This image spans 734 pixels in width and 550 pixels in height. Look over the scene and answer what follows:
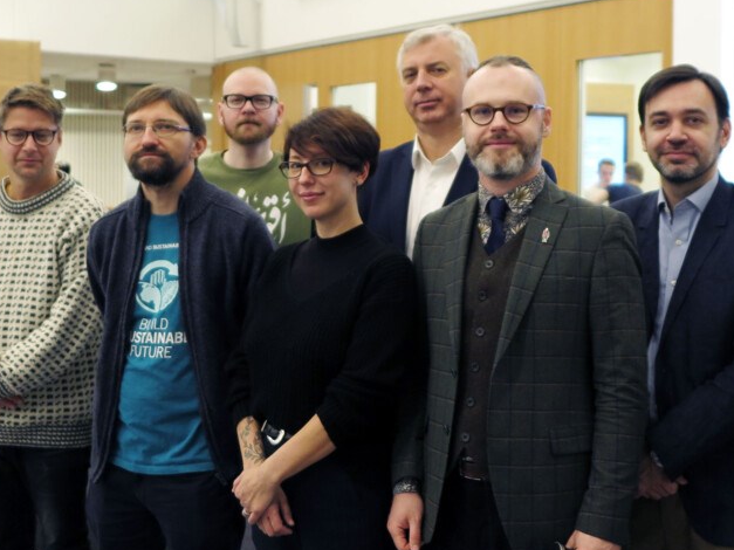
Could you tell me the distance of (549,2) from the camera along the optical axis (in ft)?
25.8

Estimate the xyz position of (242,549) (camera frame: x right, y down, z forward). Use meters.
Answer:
(-0.38, 0.85, 3.14)

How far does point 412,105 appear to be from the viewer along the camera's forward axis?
2.36 m

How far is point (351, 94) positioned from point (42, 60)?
3.95 m

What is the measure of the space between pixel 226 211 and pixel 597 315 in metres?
0.95

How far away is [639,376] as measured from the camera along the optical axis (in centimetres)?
170

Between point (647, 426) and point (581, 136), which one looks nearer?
point (647, 426)

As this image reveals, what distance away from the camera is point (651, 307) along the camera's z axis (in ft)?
6.28

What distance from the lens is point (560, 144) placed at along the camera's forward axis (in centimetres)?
806

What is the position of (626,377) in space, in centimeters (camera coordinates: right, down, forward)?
(45, 18, 169)

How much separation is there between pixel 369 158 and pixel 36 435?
1.17m

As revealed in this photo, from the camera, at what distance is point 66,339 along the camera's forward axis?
247cm

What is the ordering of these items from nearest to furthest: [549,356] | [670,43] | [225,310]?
1. [549,356]
2. [225,310]
3. [670,43]

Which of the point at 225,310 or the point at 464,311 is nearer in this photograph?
the point at 464,311

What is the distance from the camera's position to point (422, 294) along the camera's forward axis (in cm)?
190

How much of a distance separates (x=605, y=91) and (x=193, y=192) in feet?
29.4

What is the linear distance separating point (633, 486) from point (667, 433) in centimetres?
14

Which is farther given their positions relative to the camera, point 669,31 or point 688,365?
point 669,31

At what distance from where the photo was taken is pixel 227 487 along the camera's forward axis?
2.23m

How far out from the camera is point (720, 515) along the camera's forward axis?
72.0 inches

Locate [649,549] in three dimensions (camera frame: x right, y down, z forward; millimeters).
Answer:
(552, 534, 1925)

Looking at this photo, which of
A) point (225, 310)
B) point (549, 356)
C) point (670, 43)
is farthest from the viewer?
point (670, 43)

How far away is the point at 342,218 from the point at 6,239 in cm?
106
